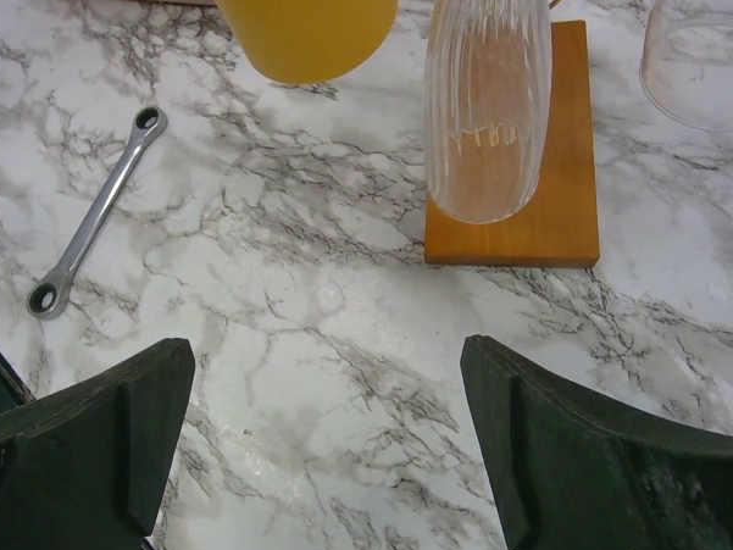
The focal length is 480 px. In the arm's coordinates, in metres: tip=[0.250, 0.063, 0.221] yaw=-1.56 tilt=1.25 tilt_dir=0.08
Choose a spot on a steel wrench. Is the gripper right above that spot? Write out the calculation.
Steel wrench: at (48, 298)
Going straight down, the gripper lands at: (399, 416)
Gap right in the image ≈ -0.319 m
Gap up in the image ≈ 0.114 m
Image right, in the arm's axes = (cos(yaw), sin(yaw)) = (cos(-1.56), sin(-1.56)) = (0.011, -1.000)
Image up, in the arm's axes = (-sin(yaw), cos(yaw)) = (1.000, 0.011)
Move = gap right × image right + gap up × image up = -0.319 × (0.011, -1.000) + 0.114 × (1.000, 0.011) = (0.110, 0.320) m
Target = tip + move = (0.250, 0.063) + (0.110, 0.320) = (0.360, 0.383) m
Length of the move = √(0.110² + 0.320²) = 0.338 m
Lined up (within 0.02 m)? 0.338 ≥ 0.02, so no
